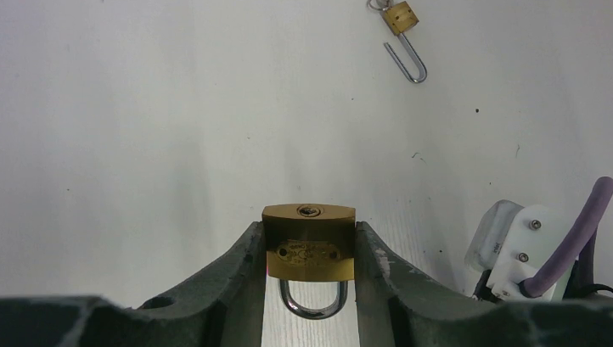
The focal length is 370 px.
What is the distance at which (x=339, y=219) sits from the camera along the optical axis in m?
0.140

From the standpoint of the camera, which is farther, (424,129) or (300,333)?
(424,129)

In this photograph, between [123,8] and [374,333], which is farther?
[123,8]

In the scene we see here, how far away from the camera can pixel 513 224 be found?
0.605 ft

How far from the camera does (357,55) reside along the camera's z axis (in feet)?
1.178

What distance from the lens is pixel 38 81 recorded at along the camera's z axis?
266mm

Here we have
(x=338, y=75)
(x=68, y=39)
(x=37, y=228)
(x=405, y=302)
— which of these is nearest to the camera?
(x=405, y=302)

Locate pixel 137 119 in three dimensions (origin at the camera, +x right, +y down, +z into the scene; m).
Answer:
(-0.128, -0.041, 0.281)

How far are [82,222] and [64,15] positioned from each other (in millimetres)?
157

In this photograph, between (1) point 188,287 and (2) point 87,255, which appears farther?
(2) point 87,255

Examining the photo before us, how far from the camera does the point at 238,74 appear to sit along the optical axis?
316mm

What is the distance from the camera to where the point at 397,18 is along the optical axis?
0.374 m

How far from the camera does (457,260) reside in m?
0.344

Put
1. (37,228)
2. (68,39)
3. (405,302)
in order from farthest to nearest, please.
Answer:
(68,39) → (37,228) → (405,302)

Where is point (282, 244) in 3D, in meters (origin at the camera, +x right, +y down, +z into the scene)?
(-0.009, 0.028, 0.144)

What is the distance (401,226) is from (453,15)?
255 millimetres

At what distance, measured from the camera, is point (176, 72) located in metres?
0.299

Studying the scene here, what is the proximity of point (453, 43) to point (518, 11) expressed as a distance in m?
0.127

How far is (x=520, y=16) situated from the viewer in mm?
452

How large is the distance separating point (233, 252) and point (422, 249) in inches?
10.33

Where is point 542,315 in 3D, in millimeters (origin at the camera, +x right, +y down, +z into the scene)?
(21, 13, 32)

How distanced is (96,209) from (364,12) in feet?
0.993
